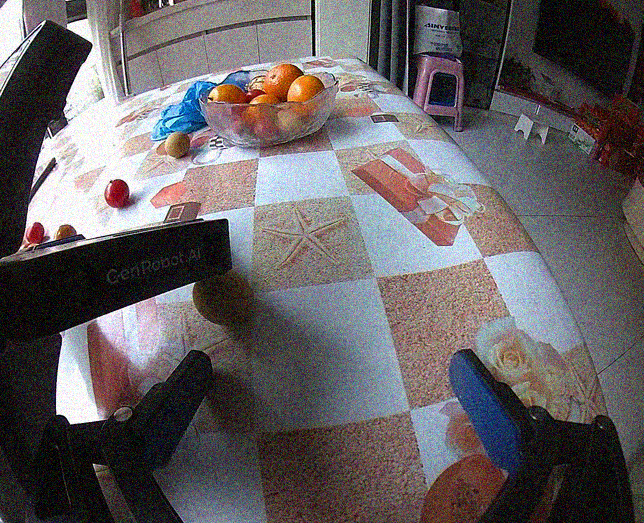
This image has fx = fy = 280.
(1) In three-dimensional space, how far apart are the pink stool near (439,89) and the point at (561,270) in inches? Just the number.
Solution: 46.7
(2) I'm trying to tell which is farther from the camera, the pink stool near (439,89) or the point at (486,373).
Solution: pink stool near (439,89)
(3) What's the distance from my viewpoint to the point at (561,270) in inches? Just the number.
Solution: 32.4
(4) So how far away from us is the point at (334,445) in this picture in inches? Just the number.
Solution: 3.6
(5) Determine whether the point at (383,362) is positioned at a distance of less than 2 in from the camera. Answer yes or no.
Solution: no
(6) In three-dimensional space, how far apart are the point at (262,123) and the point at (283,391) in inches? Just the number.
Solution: 7.3
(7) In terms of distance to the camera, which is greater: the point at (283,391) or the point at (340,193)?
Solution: point at (340,193)
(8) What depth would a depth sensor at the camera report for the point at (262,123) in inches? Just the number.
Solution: 7.7
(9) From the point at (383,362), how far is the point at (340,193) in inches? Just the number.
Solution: 4.5
